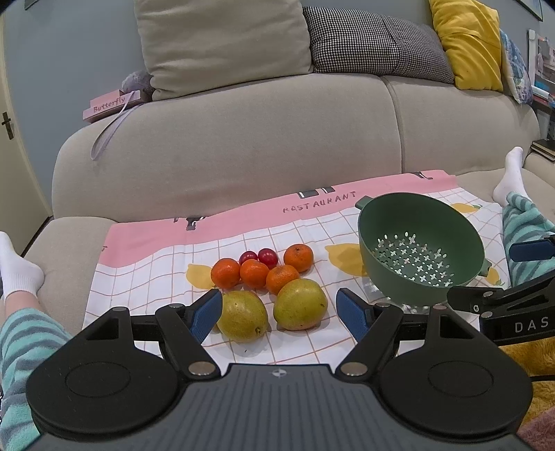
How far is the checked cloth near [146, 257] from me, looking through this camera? Roughly 47.0 cm.
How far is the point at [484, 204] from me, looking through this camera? Roughly 47.2 cm.
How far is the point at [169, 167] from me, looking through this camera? Roughly 54.6 cm.
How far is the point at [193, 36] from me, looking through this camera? Roughly 46.4 cm.
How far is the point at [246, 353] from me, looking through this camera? Roughly 30.0 cm.
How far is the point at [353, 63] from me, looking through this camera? Roughly 57.0 cm.
